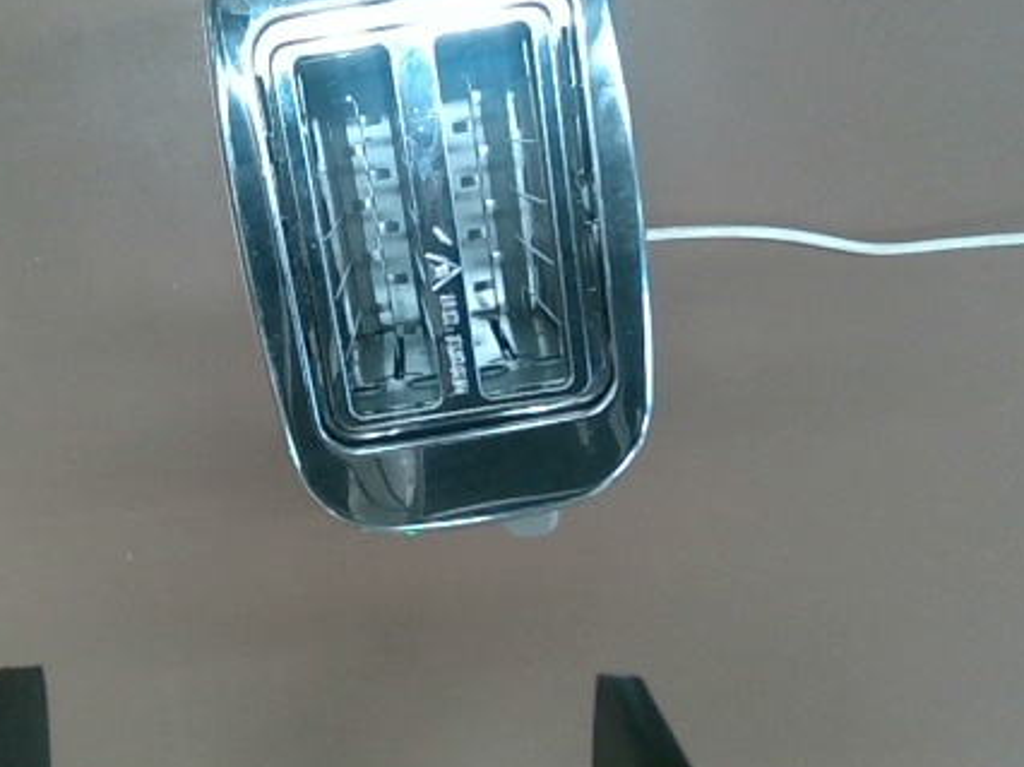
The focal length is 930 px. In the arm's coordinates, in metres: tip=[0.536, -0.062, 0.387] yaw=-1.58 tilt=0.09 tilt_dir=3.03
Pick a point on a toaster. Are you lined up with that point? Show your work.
Toaster: pixel (433, 183)
Where the gripper would land: (363, 398)
Offset right in the image ≈ 0.028 m
Offset up in the image ≈ 0.083 m
Image right, in the arm's axes = (cos(yaw), sin(yaw)) = (cos(-1.58), sin(-1.58)) = (-0.009, -1.000)
Image up, in the arm's axes = (-sin(yaw), cos(yaw)) = (1.000, -0.009)
Move = offset right · image right + offset up · image up = 0.028 · (-0.009, -1.000) + 0.083 · (1.000, -0.009) = (0.083, -0.029) m
New position = tip + move = (0.536, -0.062) + (0.083, -0.029) = (0.619, -0.091) m
Length of the move = √(0.083² + (-0.029)²) = 0.088 m
Lined up (within 0.02 m)? 0.088 ≥ 0.02, so no
